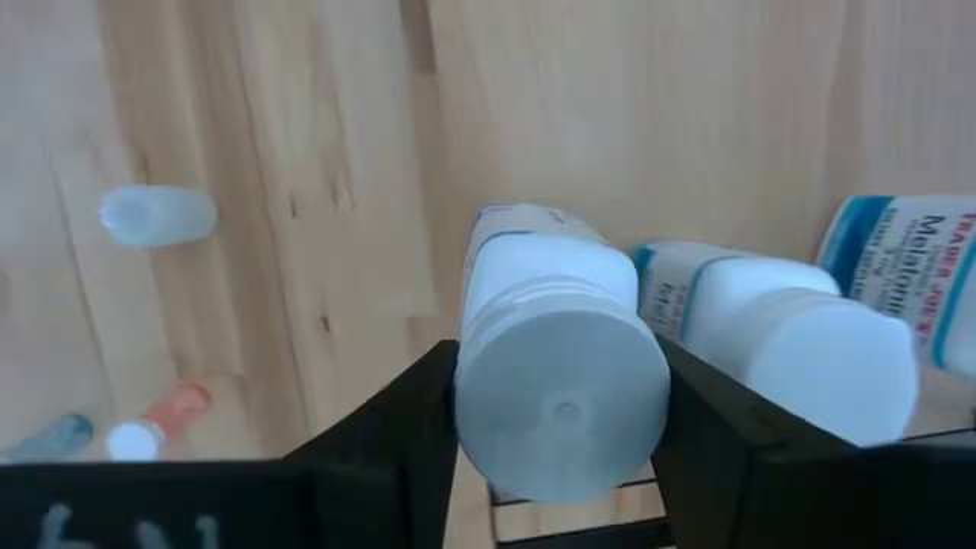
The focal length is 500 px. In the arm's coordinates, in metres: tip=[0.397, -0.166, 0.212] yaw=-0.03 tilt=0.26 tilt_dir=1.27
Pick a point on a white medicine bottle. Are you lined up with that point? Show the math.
White medicine bottle: at (558, 391)
Spot straight below the gripper: (540, 362)
Gap right in the image ≈ -0.001 m
Gap up in the image ≈ 0.002 m
Image right, in the arm's axes = (cos(yaw), sin(yaw)) = (cos(-0.03), sin(-0.03)) = (1.000, -0.030)
Image up, in the arm's axes = (-sin(yaw), cos(yaw)) = (0.030, 1.000)
Move = gap right × image right + gap up × image up = -0.001 × (1.000, -0.030) + 0.002 × (0.030, 1.000) = (-0.001, 0.002) m
Target = tip + move = (0.397, -0.166) + (-0.001, 0.002) = (0.396, -0.164) m
Length of the move = √((-0.001)² + 0.002²) = 0.002 m
Lined up (within 0.02 m)? 0.002 < 0.02, so yes
